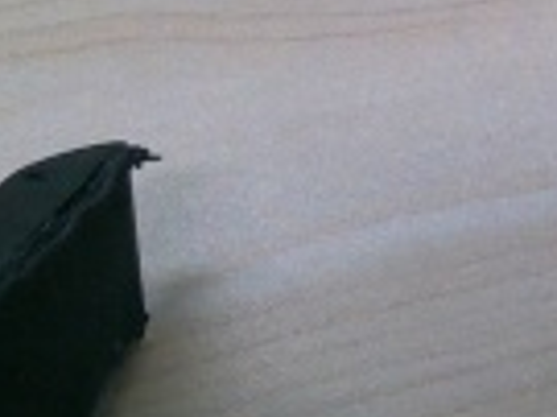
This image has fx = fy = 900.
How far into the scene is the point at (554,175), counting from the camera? 4.3 in
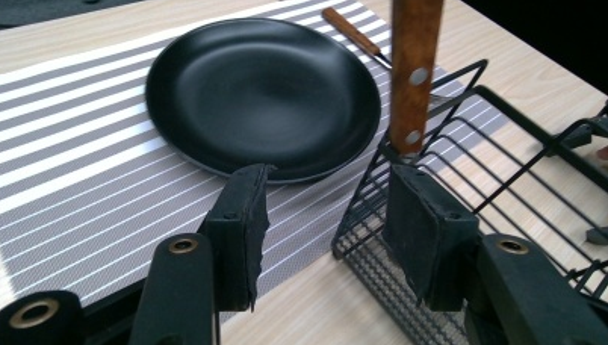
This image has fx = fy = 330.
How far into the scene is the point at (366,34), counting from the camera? 16.2 in
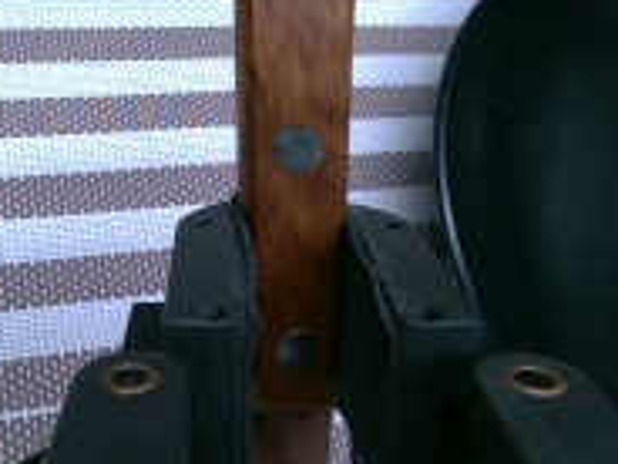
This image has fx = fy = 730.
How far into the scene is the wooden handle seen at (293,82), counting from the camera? 3.7 in
